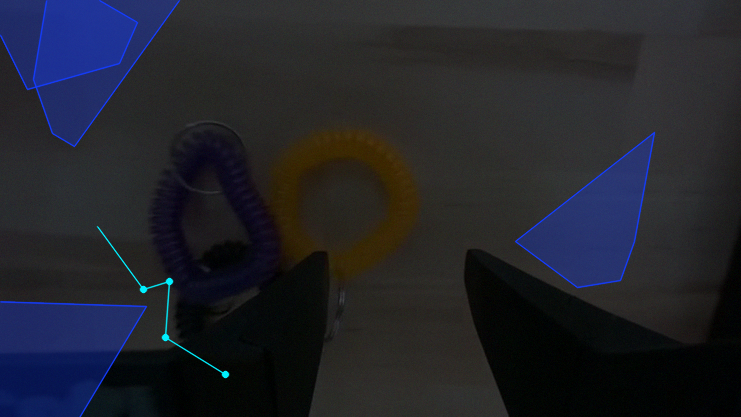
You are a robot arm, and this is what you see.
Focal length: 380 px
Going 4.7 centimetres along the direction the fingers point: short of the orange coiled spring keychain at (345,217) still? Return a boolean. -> false
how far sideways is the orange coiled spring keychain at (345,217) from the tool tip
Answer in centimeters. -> The left-right offset of the orange coiled spring keychain at (345,217) with respect to the end effector is 1.9 centimetres left.
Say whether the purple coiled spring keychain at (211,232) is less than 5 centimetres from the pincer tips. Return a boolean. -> false
